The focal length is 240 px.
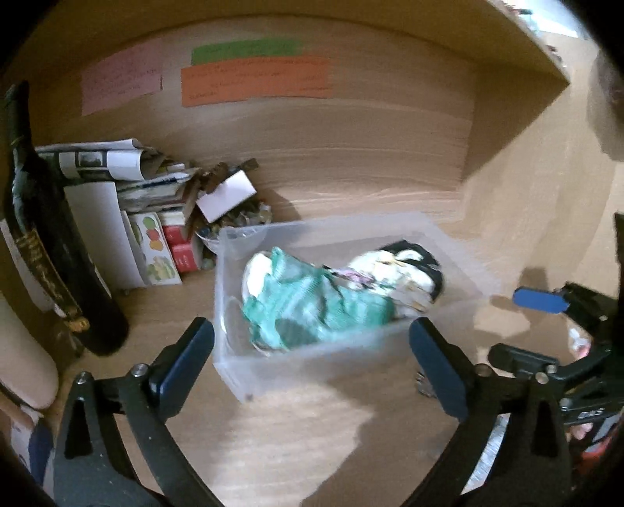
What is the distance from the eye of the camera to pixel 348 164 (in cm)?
37.2

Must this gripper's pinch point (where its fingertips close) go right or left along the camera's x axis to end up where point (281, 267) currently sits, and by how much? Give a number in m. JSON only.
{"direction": "left", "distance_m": 0.021}

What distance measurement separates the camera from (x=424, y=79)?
29.9 cm

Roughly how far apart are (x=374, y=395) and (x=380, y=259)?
132 mm

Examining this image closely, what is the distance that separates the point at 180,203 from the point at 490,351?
31.3cm

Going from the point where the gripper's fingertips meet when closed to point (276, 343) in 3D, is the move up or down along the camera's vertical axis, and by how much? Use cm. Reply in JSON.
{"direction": "down", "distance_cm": 3.2}

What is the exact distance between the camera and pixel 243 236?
0.257 metres

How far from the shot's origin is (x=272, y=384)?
0.169 m

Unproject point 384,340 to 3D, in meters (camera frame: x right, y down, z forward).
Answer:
(0.055, 0.067, 0.166)

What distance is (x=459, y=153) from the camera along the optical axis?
402 millimetres

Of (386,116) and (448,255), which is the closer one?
(448,255)

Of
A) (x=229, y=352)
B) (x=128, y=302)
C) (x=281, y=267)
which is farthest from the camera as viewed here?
(x=128, y=302)

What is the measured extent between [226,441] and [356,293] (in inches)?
6.70

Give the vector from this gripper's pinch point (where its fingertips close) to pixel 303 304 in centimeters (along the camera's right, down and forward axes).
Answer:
(-0.6, 0.2, 3.8)

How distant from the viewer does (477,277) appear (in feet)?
0.695

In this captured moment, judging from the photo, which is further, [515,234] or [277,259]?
[515,234]

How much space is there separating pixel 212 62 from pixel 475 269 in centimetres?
41.3

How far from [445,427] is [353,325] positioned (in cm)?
13.8

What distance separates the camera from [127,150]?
0.163m

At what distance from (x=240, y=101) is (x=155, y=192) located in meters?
0.174

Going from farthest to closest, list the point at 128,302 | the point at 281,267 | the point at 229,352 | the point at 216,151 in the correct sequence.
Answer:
the point at 216,151 > the point at 128,302 > the point at 281,267 > the point at 229,352

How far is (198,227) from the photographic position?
11.21 inches

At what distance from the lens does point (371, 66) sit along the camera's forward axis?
278 millimetres

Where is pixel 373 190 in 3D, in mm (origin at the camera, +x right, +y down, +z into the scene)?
(110, -110, 412)

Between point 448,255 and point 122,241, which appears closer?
point 122,241

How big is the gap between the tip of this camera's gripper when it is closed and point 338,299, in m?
0.057

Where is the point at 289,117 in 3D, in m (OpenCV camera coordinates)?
(-0.032, -0.194, 0.306)
